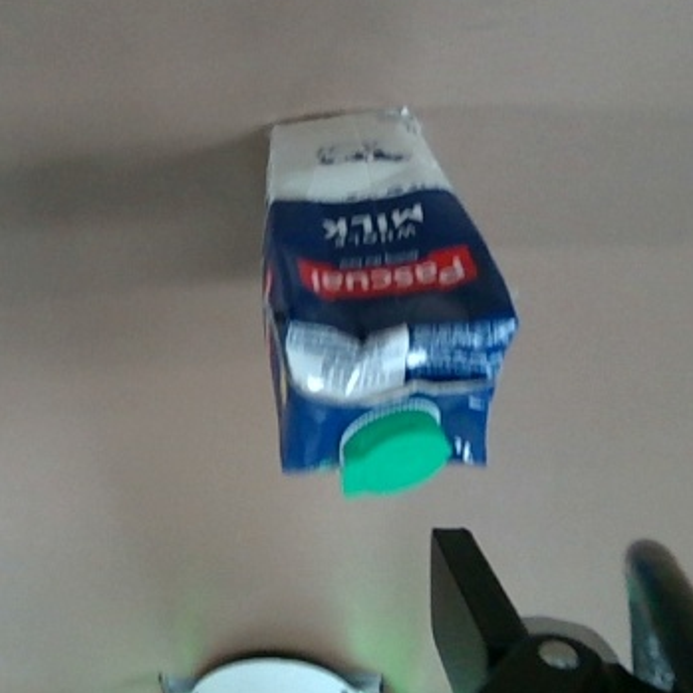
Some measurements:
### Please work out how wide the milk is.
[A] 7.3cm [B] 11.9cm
[A]

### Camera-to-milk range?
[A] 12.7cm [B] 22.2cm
[B]

